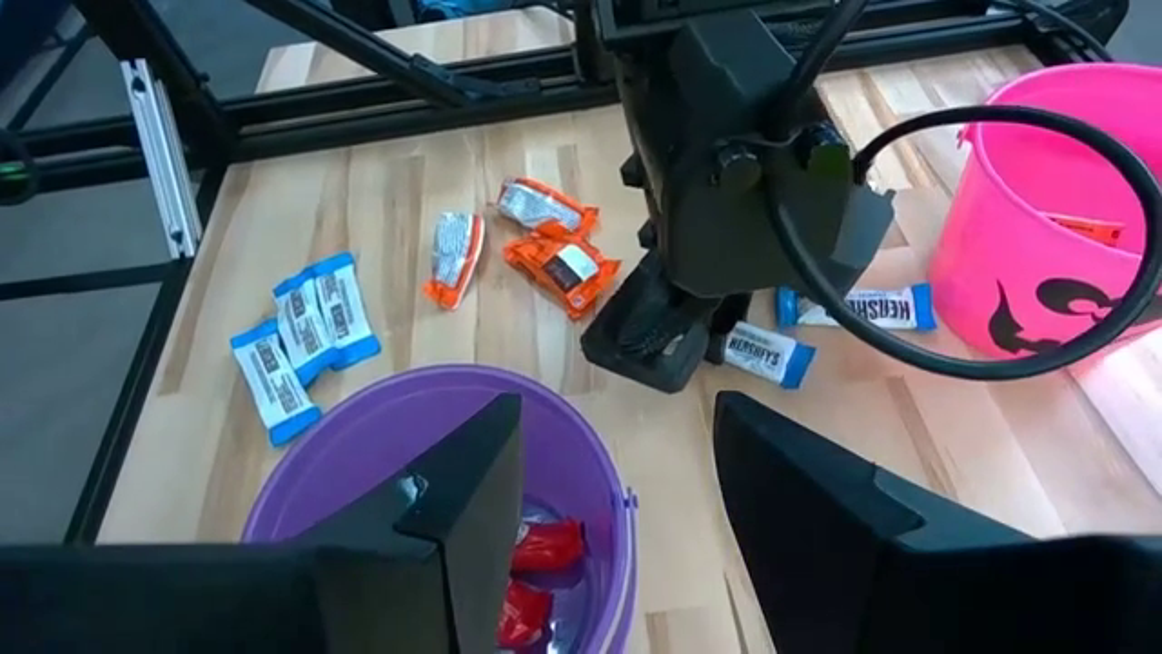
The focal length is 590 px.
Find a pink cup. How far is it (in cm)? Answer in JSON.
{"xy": [1026, 280], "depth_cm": 29.7}
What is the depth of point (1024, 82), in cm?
31.9
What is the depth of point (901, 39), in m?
0.513
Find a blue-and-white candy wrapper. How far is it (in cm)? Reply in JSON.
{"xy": [287, 415], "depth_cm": 36.8}
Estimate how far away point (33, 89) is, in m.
2.334
